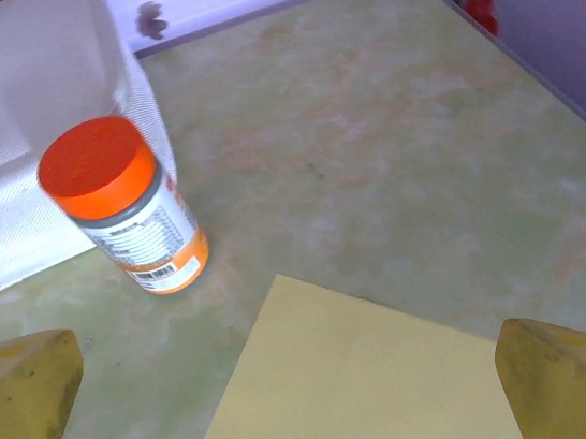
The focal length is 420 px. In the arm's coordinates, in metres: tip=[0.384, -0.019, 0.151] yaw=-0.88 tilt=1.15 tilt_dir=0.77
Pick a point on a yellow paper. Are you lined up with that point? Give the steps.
Yellow paper: at (335, 364)
Spot straight below the gripper: below the image
Gap right in the image ≈ 0.001 m
Gap up in the image ≈ 0.038 m
Image right, in the arm's axes = (cos(yaw), sin(yaw)) = (cos(-0.88), sin(-0.88)) = (0.637, -0.771)
Image up, in the arm's axes = (-sin(yaw), cos(yaw)) = (0.771, 0.637)
Move = gap right · image right + gap up · image up = 0.001 · (0.637, -0.771) + 0.038 · (0.771, 0.637) = (0.030, 0.023) m
Goal = tip + move = (0.384, -0.019) + (0.030, 0.023) = (0.414, 0.004) m
Distance to move = √(0.030² + 0.023²) = 0.038 m
Lined up (within 0.02 m)? 0.038 ≥ 0.02, so no
